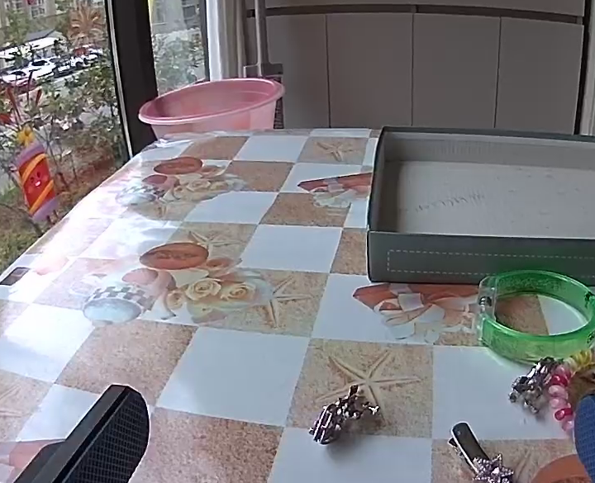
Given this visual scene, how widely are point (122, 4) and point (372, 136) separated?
1040 millimetres

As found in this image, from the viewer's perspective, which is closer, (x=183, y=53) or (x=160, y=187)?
(x=160, y=187)

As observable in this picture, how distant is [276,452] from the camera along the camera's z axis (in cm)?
20.6

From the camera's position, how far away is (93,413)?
0.303 feet

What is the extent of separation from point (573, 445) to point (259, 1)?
5.387 feet

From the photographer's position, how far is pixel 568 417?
191mm

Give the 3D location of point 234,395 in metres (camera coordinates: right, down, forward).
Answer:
(-0.032, 0.075, 0.239)

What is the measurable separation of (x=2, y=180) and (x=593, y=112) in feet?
5.429

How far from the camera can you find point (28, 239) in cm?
105.9

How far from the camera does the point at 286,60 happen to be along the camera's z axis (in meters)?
1.680

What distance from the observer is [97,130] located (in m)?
1.292

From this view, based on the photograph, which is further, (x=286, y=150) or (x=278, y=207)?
(x=286, y=150)

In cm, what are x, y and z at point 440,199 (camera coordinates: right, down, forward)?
(11.4, -3.4, 39.7)

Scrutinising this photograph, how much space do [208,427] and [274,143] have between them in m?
0.372

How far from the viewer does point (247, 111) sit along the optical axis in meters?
1.178

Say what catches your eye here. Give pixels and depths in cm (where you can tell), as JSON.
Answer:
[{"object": "shallow grey box", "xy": [560, 258], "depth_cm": 27.9}, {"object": "patterned tablecloth", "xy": [203, 365], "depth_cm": 25.9}, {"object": "silver clip", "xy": [344, 414], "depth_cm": 21.4}, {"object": "pink basin", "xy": [211, 105]}, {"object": "green bangle", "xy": [540, 315]}]

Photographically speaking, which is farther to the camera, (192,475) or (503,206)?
(503,206)

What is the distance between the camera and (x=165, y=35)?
149.1 centimetres
